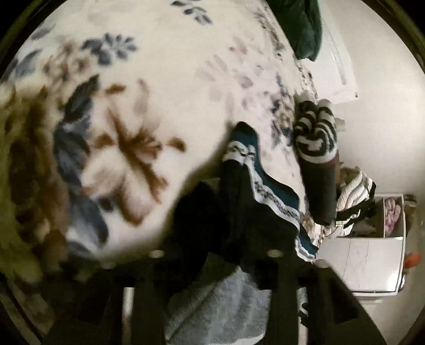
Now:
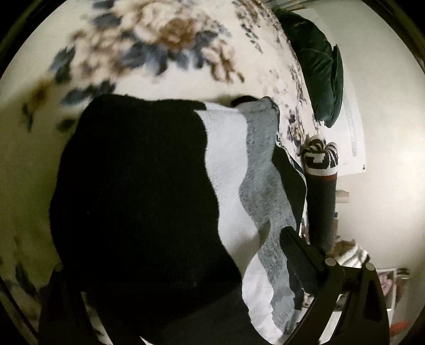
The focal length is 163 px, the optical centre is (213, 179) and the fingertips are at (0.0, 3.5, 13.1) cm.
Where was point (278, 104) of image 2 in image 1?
[253, 106]
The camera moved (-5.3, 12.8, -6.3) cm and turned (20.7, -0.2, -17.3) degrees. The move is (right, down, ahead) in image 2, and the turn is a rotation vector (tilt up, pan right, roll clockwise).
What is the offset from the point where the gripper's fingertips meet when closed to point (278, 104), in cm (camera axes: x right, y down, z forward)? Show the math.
Same point in image 1: (253, 106)
Lens distortion: too large to triangulate
Estimated depth ≈ 25.8 cm
Right of the camera ≈ 11.9 cm
Down from the camera ≈ -13.6 cm
From the fingertips = (right, down, depth) - fingertips = (11.9, -13.6, 25.8) - (0.0, 3.5, 13.1) = (11.9, -17.1, 12.7) cm
Between the fingers? no
